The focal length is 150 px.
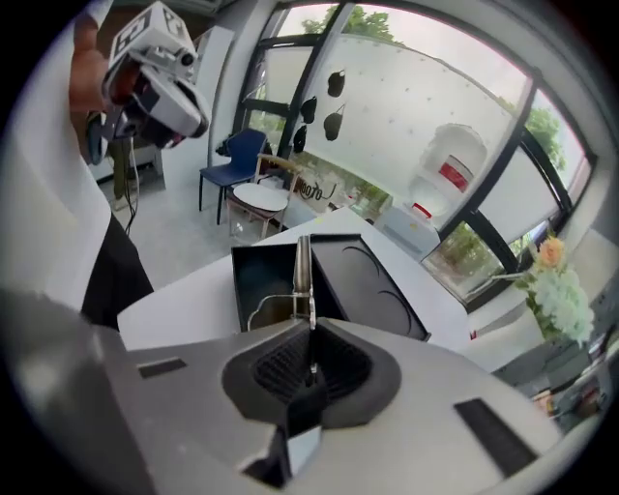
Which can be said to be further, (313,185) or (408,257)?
(313,185)

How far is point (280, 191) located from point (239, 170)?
45.3cm

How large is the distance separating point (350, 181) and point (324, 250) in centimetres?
123.5

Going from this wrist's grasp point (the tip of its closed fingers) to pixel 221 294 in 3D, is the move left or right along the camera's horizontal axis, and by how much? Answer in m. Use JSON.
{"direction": "left", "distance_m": 0.134}

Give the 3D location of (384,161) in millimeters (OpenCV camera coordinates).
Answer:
(588, -686, 1041)

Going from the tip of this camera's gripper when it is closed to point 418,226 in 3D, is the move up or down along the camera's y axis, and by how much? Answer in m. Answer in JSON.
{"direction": "up", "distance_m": 0.137}

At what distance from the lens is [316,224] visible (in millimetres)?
425

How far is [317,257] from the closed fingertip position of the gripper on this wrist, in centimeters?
13.2

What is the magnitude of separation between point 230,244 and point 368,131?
1.481m

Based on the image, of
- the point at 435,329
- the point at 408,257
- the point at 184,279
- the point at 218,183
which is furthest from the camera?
the point at 218,183

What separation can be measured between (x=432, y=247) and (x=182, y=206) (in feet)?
6.746

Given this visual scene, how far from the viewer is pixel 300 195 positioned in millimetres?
1271

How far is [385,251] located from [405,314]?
0.939 feet

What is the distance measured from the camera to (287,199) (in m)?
1.175

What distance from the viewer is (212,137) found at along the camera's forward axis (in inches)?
55.25

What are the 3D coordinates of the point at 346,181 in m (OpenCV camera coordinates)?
(0.316, -0.601, 1.295)

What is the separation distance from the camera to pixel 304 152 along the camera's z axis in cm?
133.8

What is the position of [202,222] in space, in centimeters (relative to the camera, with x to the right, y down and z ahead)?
(-102.6, -20.3, 115.4)

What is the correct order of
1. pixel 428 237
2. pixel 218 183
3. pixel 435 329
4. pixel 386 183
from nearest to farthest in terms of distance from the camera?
pixel 435 329 → pixel 428 237 → pixel 218 183 → pixel 386 183

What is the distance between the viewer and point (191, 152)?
1.309 metres

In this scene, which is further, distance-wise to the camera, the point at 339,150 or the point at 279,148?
the point at 279,148

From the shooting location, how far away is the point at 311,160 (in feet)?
4.407

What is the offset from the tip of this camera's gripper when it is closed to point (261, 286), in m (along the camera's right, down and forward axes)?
(-0.077, 0.016, 0.118)

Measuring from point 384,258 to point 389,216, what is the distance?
1.008 feet

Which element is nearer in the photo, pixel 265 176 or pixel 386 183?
pixel 386 183

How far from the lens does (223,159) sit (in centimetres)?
147.4

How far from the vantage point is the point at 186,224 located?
1.061m
